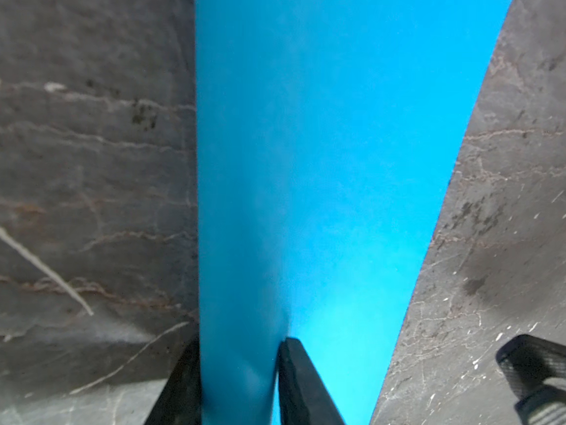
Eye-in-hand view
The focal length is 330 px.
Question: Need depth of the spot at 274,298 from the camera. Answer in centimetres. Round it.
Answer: 9 centimetres.

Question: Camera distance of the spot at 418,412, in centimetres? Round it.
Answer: 20 centimetres.

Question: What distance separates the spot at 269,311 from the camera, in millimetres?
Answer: 87 millimetres.

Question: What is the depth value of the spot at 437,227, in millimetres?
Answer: 128 millimetres.

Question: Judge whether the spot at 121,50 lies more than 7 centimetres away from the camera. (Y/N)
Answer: N.

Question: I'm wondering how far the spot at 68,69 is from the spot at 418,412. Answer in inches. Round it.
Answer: 9 inches.

